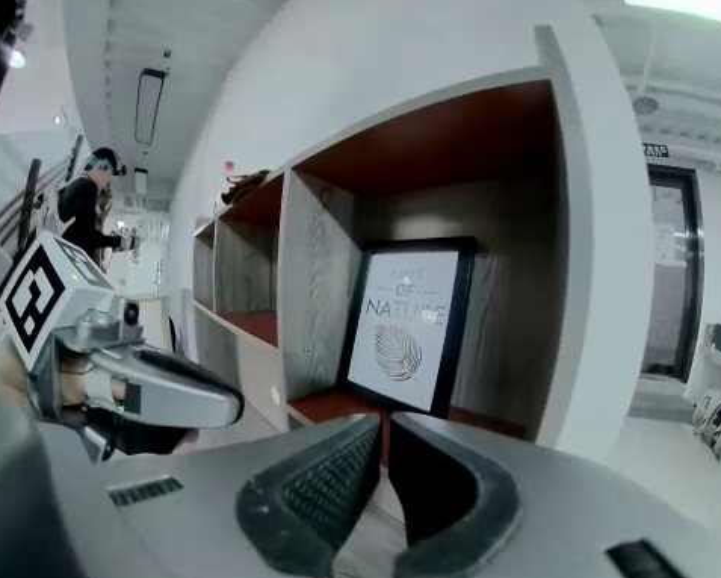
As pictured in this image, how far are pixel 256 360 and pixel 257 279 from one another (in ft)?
0.87

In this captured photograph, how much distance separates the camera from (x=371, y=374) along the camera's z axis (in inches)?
10.84

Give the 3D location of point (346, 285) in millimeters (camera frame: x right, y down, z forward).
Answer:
(-19, -5, 321)

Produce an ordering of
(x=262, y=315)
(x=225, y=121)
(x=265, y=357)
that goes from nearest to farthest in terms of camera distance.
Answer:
1. (x=262, y=315)
2. (x=265, y=357)
3. (x=225, y=121)

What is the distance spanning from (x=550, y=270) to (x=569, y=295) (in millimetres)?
132

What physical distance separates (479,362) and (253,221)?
0.53 meters

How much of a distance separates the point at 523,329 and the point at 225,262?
559mm

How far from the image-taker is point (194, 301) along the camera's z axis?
673 mm

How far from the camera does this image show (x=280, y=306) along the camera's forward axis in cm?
25.2

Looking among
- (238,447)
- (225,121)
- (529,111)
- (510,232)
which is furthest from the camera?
(225,121)

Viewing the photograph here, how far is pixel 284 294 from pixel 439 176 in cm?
22.0

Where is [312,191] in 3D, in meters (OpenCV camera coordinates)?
(-0.060, -0.119, 0.269)

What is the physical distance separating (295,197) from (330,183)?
5.7cm

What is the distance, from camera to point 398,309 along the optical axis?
10.71 inches

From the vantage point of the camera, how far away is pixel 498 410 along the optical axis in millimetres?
210

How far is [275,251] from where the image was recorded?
557 mm

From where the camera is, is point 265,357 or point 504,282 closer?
point 504,282

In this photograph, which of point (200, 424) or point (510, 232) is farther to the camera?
point (510, 232)

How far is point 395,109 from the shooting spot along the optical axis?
149 mm

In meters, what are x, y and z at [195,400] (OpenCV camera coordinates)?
(-0.103, 0.067, 0.117)

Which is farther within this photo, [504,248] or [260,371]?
[260,371]

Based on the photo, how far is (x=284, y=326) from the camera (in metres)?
0.25

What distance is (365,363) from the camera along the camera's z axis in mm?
285
